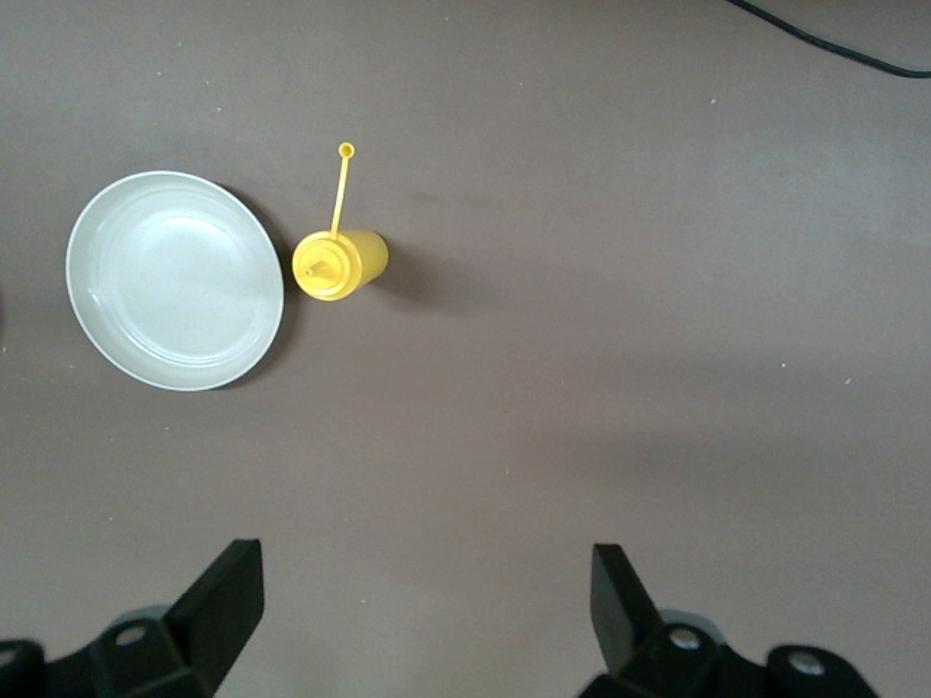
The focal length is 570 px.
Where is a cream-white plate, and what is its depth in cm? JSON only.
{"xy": [176, 287], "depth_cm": 52.2}
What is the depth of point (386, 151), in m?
0.495
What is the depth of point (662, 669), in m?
0.096
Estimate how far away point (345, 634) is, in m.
0.606
